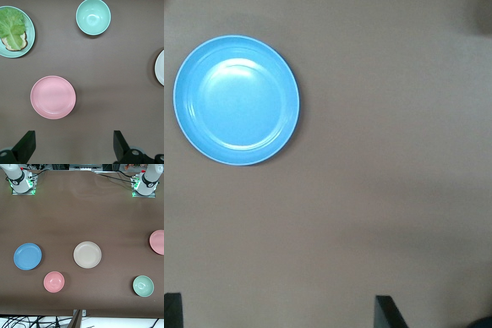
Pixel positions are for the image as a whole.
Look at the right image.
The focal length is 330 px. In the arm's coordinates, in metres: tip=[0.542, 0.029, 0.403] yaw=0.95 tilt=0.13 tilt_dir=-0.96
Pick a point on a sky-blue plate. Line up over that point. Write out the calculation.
Sky-blue plate: pixel (235, 100)
Spot straight below the gripper: (304, 164)
Error right in the picture: about -0.109 m
Error up in the picture: about 0.104 m
Picture right, in the arm's axes = (cos(yaw), sin(yaw)) = (cos(0.95), sin(0.95)) = (0.582, 0.813)
Picture up, in the arm's axes = (-sin(yaw), cos(yaw)) = (-0.813, 0.582)
Move = error right * picture right + error up * picture up = -0.109 * (0.582, 0.813) + 0.104 * (-0.813, 0.582) = (-0.148, -0.028) m
New position = tip + move = (0.542, 0.029) + (-0.148, -0.028) = (0.394, 0.001) m
Length of the move = sqrt((-0.148)^2 + (-0.028)^2) = 0.151 m
Lined up before moving (within 0.02 m)? 0.151 >= 0.02, so no
